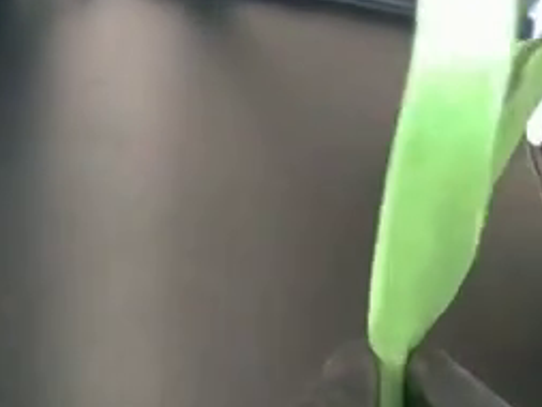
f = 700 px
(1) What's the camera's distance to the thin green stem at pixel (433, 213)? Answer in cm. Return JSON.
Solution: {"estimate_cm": 10.2}
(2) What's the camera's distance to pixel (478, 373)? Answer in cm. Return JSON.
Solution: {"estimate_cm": 32.3}
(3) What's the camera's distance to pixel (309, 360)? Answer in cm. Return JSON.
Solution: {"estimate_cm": 30.8}
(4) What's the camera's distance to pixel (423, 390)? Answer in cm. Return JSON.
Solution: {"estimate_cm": 8.2}
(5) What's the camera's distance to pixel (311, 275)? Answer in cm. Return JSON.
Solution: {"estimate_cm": 33.8}
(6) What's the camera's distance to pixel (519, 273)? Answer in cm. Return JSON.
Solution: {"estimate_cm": 36.8}
